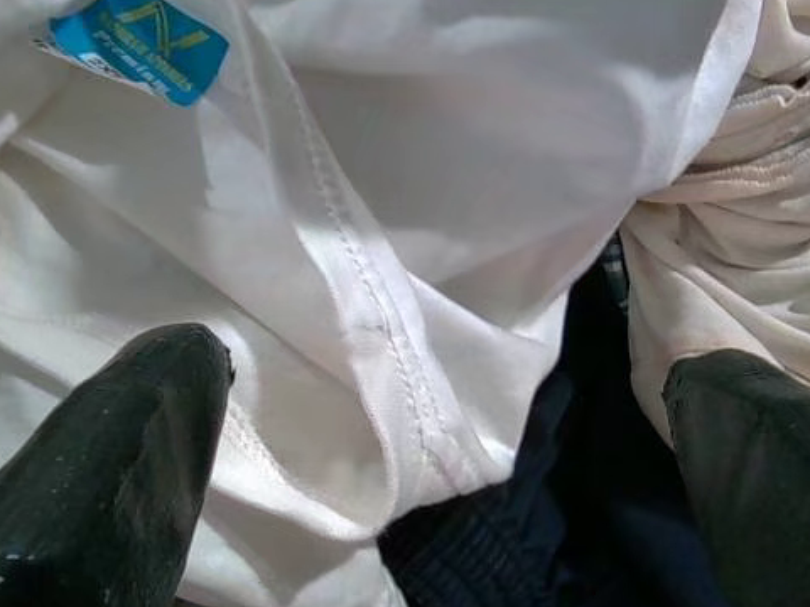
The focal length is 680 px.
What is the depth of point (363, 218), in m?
0.14
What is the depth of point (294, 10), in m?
0.13
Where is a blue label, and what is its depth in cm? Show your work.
Position in the image: (135, 27)
Edges: (112, 78), (170, 2)
Apparent size = sqrt((170 - 112)**2 + (78 - 2)**2) = 96 px
Real size ~ 1.9 cm
Distance = focal length * real size / apparent size = 680 * 1.9 / 96 = 13.5 cm
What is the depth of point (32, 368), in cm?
14.0
